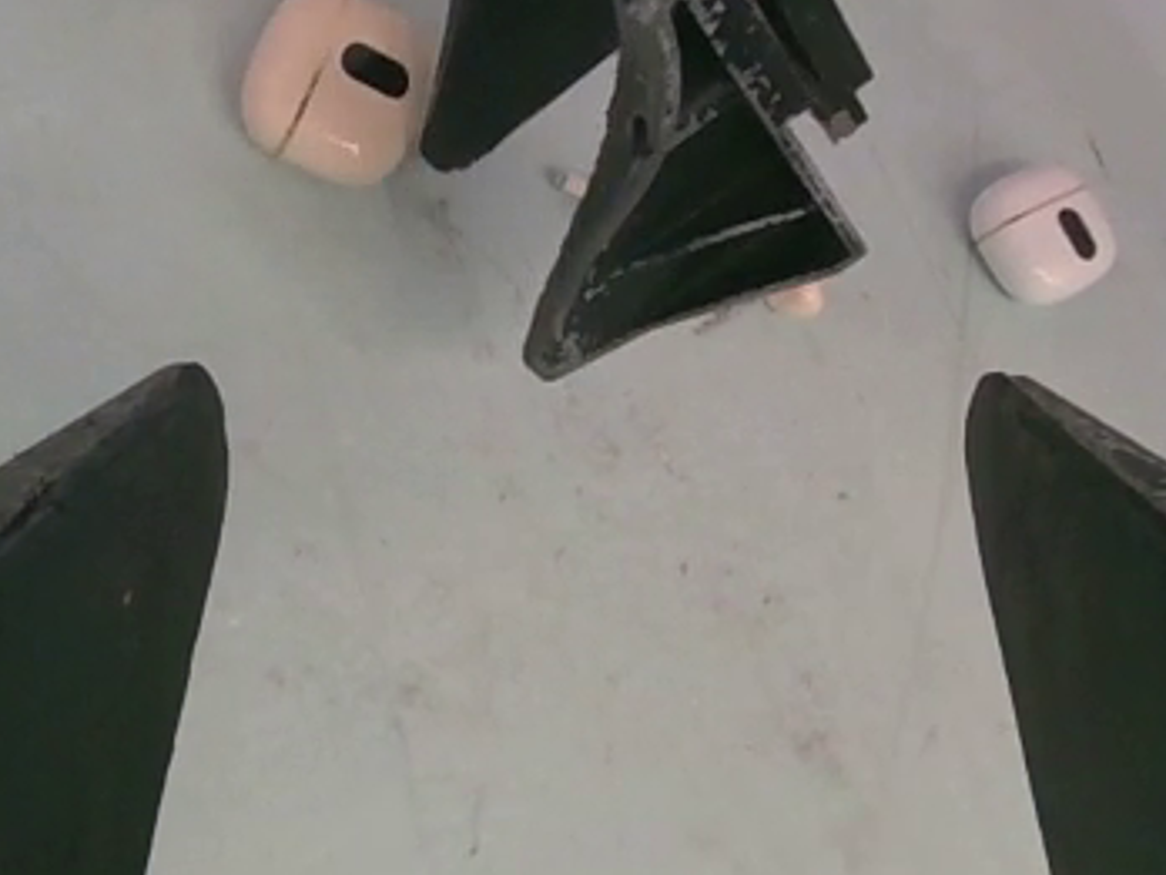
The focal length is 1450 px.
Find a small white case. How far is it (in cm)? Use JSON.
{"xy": [1043, 232], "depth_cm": 47.3}
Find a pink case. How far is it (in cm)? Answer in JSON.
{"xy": [333, 78], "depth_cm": 36.4}
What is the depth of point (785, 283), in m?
0.32
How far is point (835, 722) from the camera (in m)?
0.38
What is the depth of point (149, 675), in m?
0.13
